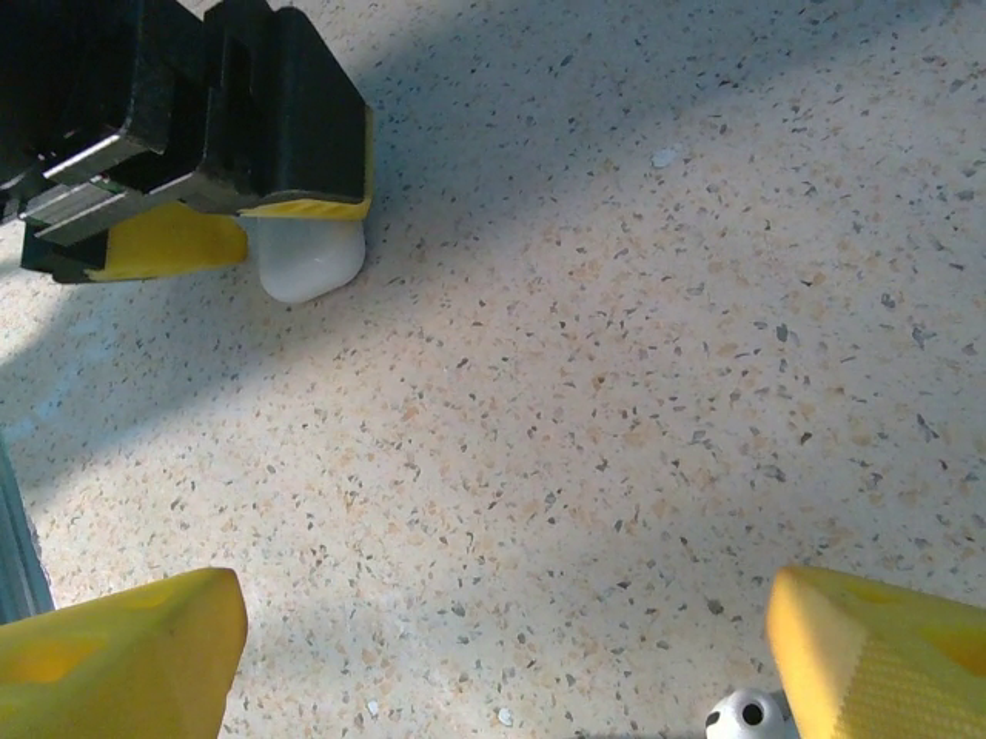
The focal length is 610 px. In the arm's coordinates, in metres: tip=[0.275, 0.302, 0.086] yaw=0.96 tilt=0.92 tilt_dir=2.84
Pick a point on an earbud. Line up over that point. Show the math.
Earbud: pixel (749, 715)
Going straight down, the gripper lands at: (611, 612)
Error right in the image: about 0.031 m
Error up in the image: about -0.021 m
Image right, in the arm's axes = (cos(yaw), sin(yaw)) = (cos(0.96), sin(0.96)) = (0.574, 0.819)
Image up, in the arm's axes = (-sin(yaw), cos(yaw)) = (-0.819, 0.574)
Move = error right * image right + error up * image up = 0.031 * (0.574, 0.819) + (-0.021) * (-0.819, 0.574) = (0.035, 0.013) m
Goal = tip + move = (0.275, 0.302) + (0.035, 0.013) = (0.310, 0.315) m
Distance to move = sqrt(0.035^2 + 0.013^2) = 0.037 m
Lined up already (within 0.02 m)? 0.037 >= 0.02, so no
